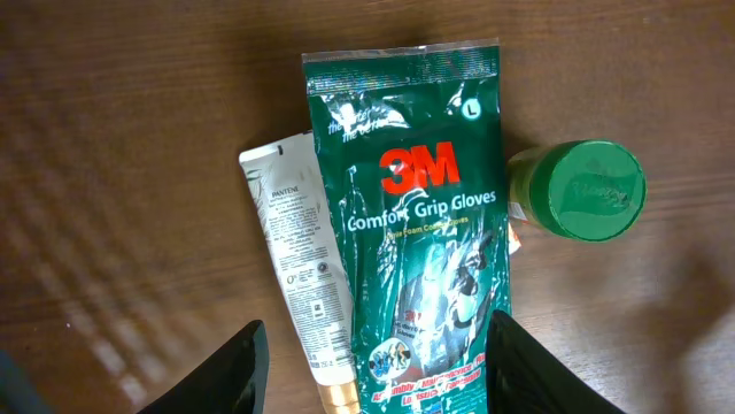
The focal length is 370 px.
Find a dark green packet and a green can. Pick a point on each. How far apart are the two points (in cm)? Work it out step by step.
Dark green packet: pixel (404, 105), depth ≈ 24.7 cm
Green can: pixel (578, 179), depth ≈ 23.5 cm
Difference in the image plane ≈ 12.0 cm
Depth difference = 24.7 - 23.5 = 1.2 cm
Distance = sqrt(difference in the image plane^2 + depth difference^2) = sqrt(12.0^2 + 1.2^2) = 12.1 cm
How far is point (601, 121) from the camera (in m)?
0.319
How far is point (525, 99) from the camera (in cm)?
31.5
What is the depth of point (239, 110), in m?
0.303
